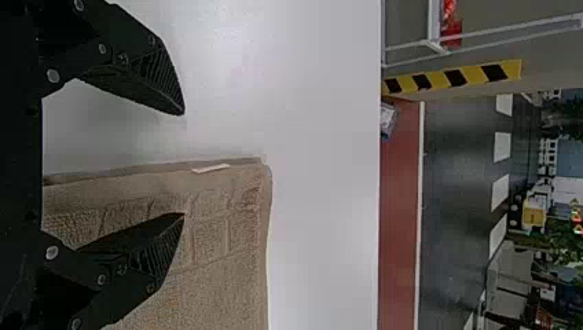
What's the difference between how far the point at (565, 193) is and how far the point at (546, 198) is from the camera in feet? No need to be exact. Leave out the unit.

13

What's the difference between how far the point at (389, 36) is and how far the point at (351, 239) is from the camera in feet? No need to be exact. Leave out the unit.

5

What's the difference between how far the point at (436, 285) is and how far the point at (411, 216) is from the camera in feet? No need to be exact. Leave out the unit.

2

Is it more than 4 ft from the camera to the point at (406, 57)? (Y/N)

Y

